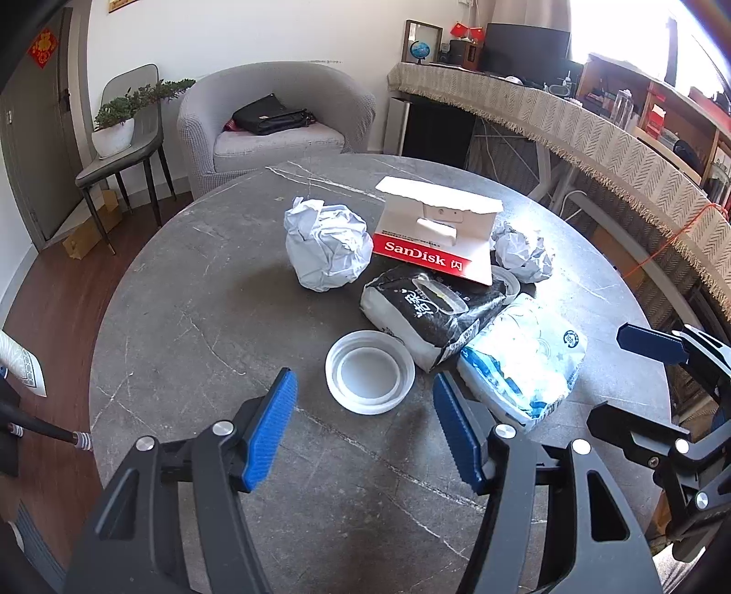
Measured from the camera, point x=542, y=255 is 0.17 m away.
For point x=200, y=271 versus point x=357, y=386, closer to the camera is point x=357, y=386.
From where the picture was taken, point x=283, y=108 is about 1.00 m away.
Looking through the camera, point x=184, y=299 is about 0.15 m away.
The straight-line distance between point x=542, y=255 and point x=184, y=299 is 0.24 m.
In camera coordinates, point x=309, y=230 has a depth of 0.13 m.
